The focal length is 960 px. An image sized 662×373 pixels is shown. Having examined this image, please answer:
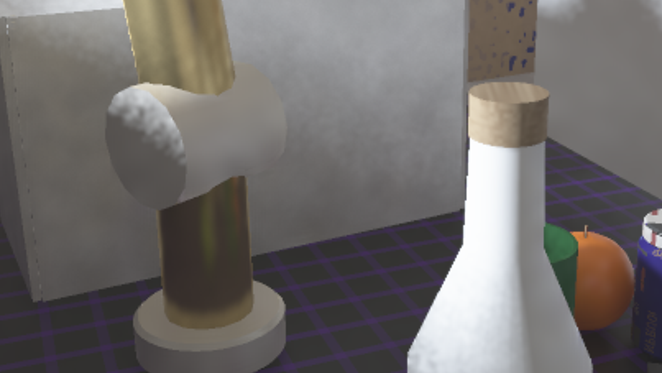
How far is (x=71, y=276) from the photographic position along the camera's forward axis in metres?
0.868

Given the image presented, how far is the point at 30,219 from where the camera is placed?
0.839 metres

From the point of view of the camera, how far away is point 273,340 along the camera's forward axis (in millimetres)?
747

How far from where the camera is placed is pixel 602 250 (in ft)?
2.475

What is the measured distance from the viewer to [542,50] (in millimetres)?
1587

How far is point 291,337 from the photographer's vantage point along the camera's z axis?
791 millimetres
